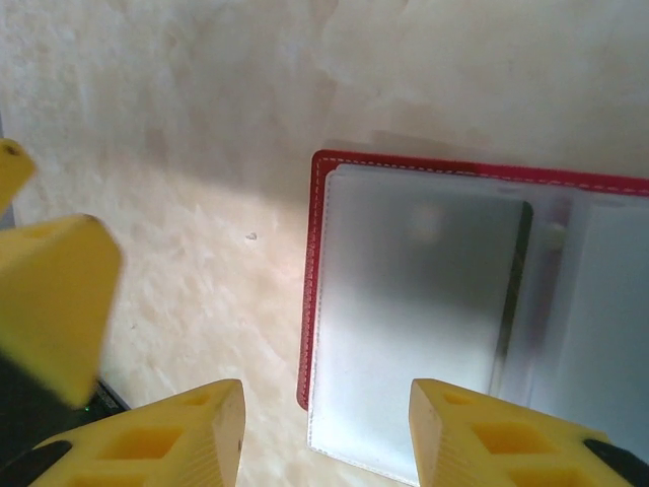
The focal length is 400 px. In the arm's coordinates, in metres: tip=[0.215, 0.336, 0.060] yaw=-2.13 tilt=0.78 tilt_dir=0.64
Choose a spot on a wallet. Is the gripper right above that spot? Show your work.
Wallet: pixel (483, 278)
Going straight down, the gripper lands at: (411, 346)
Offset right in the picture ≈ 0.018 m
Offset up in the picture ≈ 0.023 m
Picture right, in the arm's axes = (cos(yaw), sin(yaw)) = (cos(-2.13), sin(-2.13)) = (-0.531, -0.848)
Picture up, in the arm's axes = (-sin(yaw), cos(yaw)) = (0.848, -0.531)
Move = offset right * picture right + offset up * picture up = 0.018 * (-0.531, -0.848) + 0.023 * (0.848, -0.531) = (0.010, -0.027) m
New position = tip + move = (0.215, 0.336) + (0.010, -0.027) = (0.225, 0.309) m
Distance to move = sqrt(0.010^2 + (-0.027)^2) = 0.029 m
Lined up (within 0.02 m)? 0.029 >= 0.02, so no
